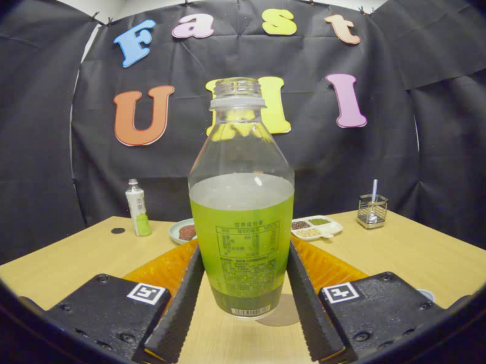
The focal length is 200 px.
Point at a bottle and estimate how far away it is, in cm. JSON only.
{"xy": [243, 173], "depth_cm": 10.0}
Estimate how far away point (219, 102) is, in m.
0.108
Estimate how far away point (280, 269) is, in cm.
10.9
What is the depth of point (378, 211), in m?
0.451
